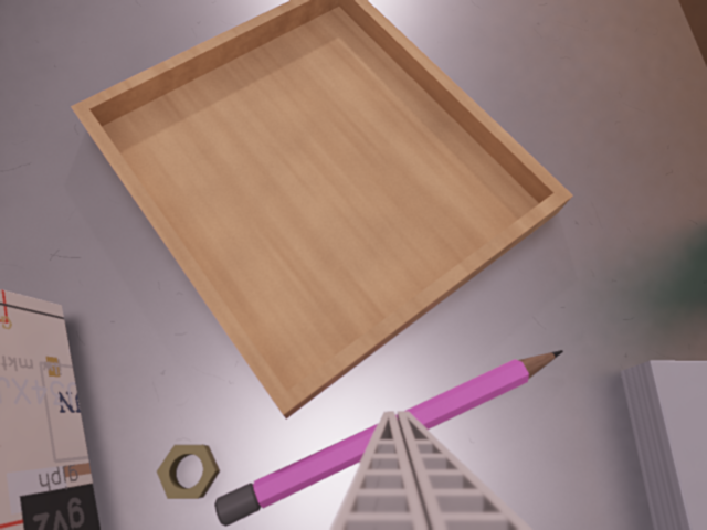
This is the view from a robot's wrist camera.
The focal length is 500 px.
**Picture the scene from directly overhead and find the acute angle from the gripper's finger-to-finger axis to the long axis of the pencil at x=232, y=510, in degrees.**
24

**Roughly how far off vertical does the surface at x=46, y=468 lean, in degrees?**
17

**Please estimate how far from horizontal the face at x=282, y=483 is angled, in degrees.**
0

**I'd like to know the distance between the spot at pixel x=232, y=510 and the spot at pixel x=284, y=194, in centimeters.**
12

